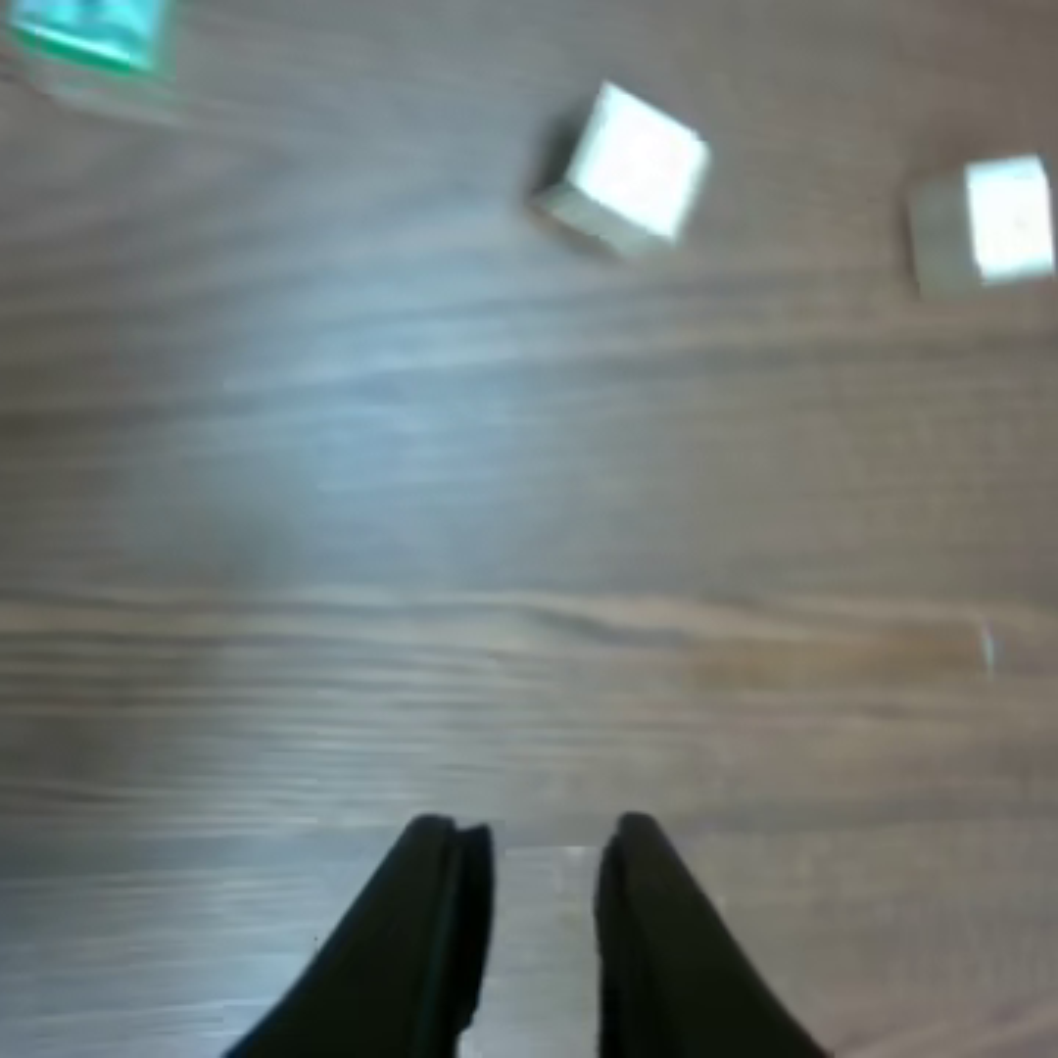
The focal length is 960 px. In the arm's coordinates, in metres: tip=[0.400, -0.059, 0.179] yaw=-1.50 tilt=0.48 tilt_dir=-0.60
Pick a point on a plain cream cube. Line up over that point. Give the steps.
Plain cream cube: pixel (627, 192)
Where the gripper would land: (302, 593)
Gap right in the picture ~ 0.084 m
Gap up in the picture ~ 0.111 m
Picture right, in the arm's axes = (cos(yaw), sin(yaw)) = (cos(-1.50), sin(-1.50)) = (0.071, -0.997)
Picture up, in the arm's axes = (-sin(yaw), cos(yaw)) = (0.997, 0.071)
Move = gap right * picture right + gap up * picture up = 0.084 * (0.071, -0.997) + 0.111 * (0.997, 0.071) = (0.117, -0.076) m
Target = tip + move = (0.400, -0.059) + (0.117, -0.076) = (0.517, -0.135) m
Length of the move = sqrt(0.117**2 + (-0.076)**2) = 0.140 m
Lined up to begin with (within 0.02 m)? 0.140 >= 0.02, so no
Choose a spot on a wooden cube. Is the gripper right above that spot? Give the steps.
Wooden cube: pixel (980, 207)
Where the gripper would land: (302, 593)
Gap right in the picture ~ 0.204 m
Gap up in the picture ~ 0.118 m
Picture right, in the arm's axes = (cos(yaw), sin(yaw)) = (cos(-1.50), sin(-1.50)) = (0.071, -0.997)
Picture up, in the arm's axes = (-sin(yaw), cos(yaw)) = (0.997, 0.071)
Move = gap right * picture right + gap up * picture up = 0.204 * (0.071, -0.997) + 0.118 * (0.997, 0.071) = (0.132, -0.195) m
Target = tip + move = (0.400, -0.059) + (0.132, -0.195) = (0.532, -0.254) m
Length of the move = sqrt(0.132**2 + (-0.195)**2) = 0.235 m
Lined up (within 0.02 m)? 0.235 >= 0.02, so no
